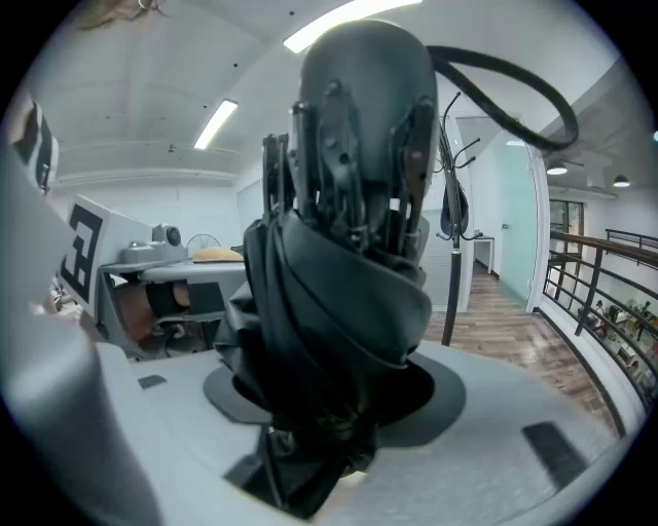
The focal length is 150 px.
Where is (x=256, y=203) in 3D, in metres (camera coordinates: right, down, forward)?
(-1.597, -1.167, 3.067)

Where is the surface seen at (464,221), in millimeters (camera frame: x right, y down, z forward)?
(615, -168, 573)

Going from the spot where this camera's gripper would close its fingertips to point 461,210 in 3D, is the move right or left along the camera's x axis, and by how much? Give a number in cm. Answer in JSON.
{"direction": "right", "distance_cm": 60.6}

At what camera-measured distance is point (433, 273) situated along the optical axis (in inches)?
66.47

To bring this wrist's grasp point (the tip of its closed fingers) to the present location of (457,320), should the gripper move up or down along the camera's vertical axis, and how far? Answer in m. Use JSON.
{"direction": "down", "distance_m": 0.664}

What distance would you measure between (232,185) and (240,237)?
4.532 ft

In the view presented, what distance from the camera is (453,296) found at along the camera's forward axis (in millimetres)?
635

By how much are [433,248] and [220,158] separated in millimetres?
4548

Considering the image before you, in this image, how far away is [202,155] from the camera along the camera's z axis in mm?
2428

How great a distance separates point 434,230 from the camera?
157.8 centimetres

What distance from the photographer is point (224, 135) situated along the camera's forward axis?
236.9cm

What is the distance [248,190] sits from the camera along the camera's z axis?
3.13m

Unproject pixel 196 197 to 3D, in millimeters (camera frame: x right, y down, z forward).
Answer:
(-2968, -1337, 2684)

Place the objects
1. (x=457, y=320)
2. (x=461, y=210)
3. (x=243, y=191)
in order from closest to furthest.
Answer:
(x=461, y=210) < (x=457, y=320) < (x=243, y=191)

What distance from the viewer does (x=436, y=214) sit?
59.98 inches

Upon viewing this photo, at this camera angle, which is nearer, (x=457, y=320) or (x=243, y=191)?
(x=457, y=320)

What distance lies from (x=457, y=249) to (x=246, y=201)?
12.781ft

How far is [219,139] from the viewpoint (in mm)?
2402

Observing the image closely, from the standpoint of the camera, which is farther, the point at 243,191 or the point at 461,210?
the point at 243,191

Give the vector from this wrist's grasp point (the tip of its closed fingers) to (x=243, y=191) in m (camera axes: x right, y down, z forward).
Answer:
(-2.067, -1.630, 3.132)

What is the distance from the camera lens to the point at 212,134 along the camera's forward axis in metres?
1.79

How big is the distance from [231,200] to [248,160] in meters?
1.10

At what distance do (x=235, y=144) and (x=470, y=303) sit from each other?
5.37 meters

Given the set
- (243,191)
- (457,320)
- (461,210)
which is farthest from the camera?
(243,191)

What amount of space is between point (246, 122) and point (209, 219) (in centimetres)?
224.2
